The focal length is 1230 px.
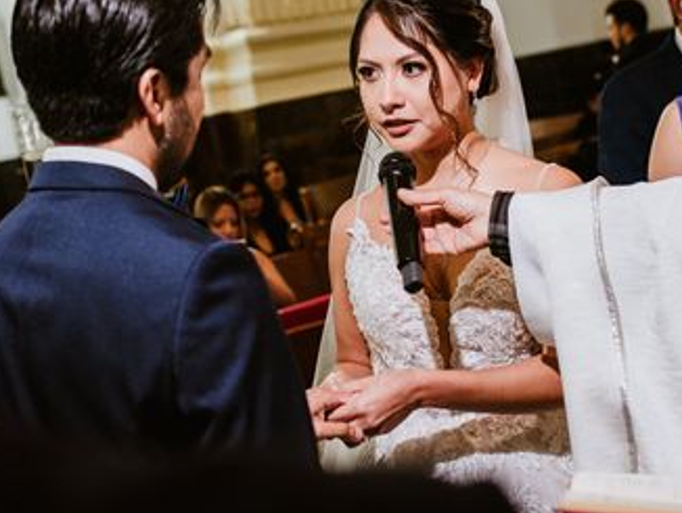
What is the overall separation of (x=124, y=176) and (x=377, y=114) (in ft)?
3.80

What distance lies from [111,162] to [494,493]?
1.25 meters

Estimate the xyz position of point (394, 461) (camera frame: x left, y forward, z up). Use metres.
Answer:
(-0.12, 2.80, -0.47)

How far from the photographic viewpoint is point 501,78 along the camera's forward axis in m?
3.08

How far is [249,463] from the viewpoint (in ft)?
1.99

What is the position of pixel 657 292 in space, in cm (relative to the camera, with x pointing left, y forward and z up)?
(-58, 225, -6)

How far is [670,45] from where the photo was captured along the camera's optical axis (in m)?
3.89

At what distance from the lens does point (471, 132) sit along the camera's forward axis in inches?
116

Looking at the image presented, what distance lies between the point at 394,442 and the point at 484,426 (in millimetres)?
209

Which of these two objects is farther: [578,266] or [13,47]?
[578,266]

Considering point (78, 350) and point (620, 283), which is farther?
point (620, 283)

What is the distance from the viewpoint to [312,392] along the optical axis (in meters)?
2.65

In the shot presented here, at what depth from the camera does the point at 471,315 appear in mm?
2791

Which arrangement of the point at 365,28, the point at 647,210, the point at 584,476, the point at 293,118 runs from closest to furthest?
the point at 584,476
the point at 647,210
the point at 365,28
the point at 293,118

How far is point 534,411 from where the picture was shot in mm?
2709

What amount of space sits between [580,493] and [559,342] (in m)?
0.80

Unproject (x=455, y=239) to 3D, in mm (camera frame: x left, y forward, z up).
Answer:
(-236, 2547, 35)

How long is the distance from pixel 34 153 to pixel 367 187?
225 inches

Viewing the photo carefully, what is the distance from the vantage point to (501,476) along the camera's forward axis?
272 cm

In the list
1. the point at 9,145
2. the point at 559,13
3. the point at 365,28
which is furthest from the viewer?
the point at 9,145

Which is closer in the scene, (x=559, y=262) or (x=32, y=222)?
(x=32, y=222)

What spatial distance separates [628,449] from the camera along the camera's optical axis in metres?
2.29

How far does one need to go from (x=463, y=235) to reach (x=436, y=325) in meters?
0.39
